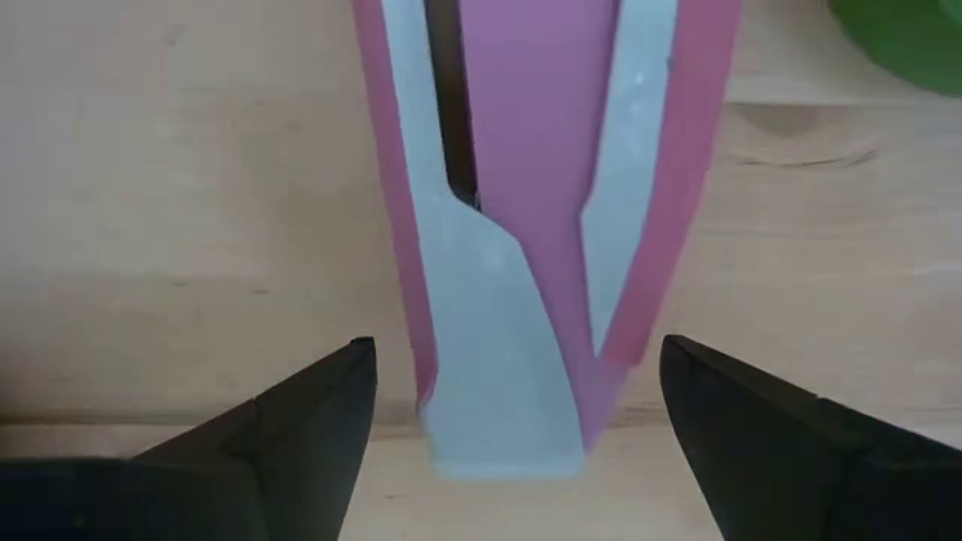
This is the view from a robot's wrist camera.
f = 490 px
What's the offset between my fingertips and the green tape roll near <907, 30>, per axis of my own frame? Answer in a sentence.
=> To land the fingertips on the green tape roll near <907, 30>, translate the gripper 8.1 centimeters to the right, 6.8 centimeters up and 1.8 centimeters forward.
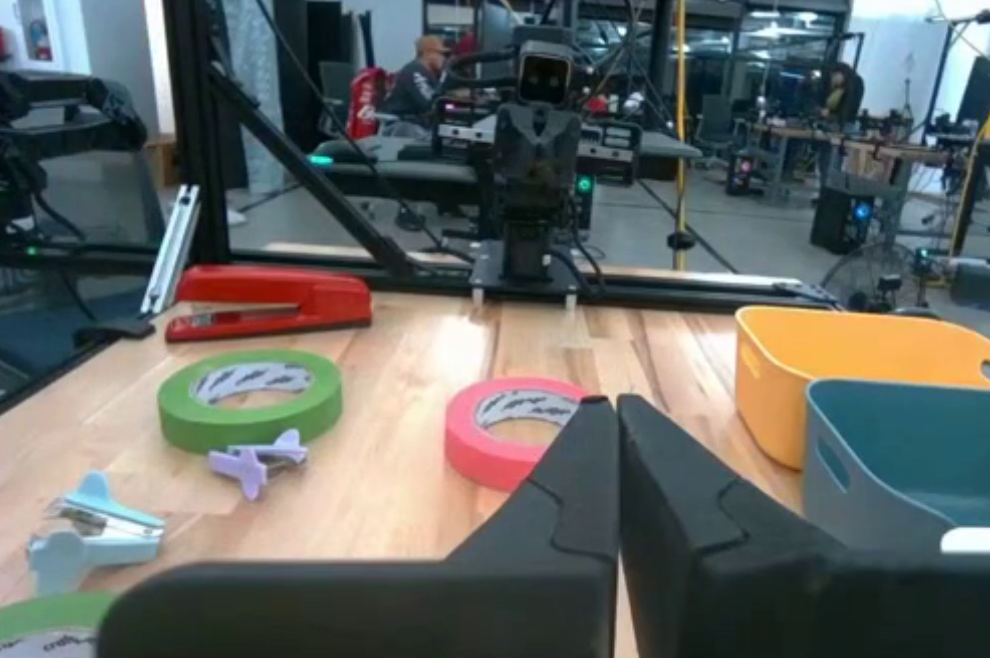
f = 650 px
What's the offset between my fingertips and the green tape roll near <203, 426>, per axis of my own frame? Answer in a sentence.
=> To land the fingertips on the green tape roll near <203, 426>, translate the gripper 23.4 centimeters to the left, 15.7 centimeters down and 26.6 centimeters forward.
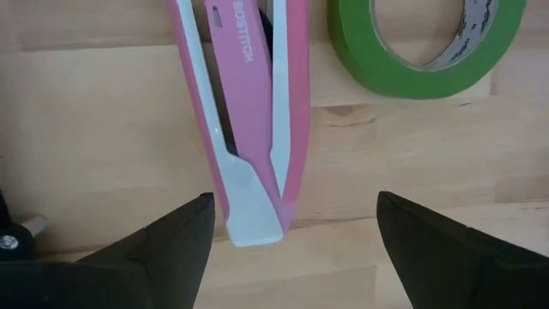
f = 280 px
What's the offset between my fingertips and the green tape roll, per axis of my own frame? Answer in a sentence.
=> To land the fingertips on the green tape roll, translate the gripper 7.0 centimeters to the right, 4.0 centimeters up and 8.9 centimeters forward.
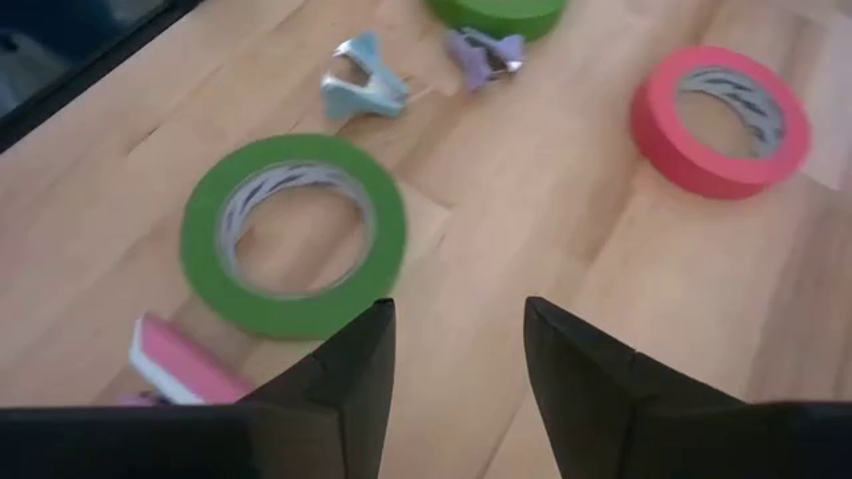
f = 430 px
What's the offset between my fingertips and the green roll near <290, 160>, per axis of my own frame? Answer in a sentence.
=> To land the fingertips on the green roll near <290, 160>, translate the gripper 8.6 centimeters to the left, 1.3 centimeters up and 15.4 centimeters forward.
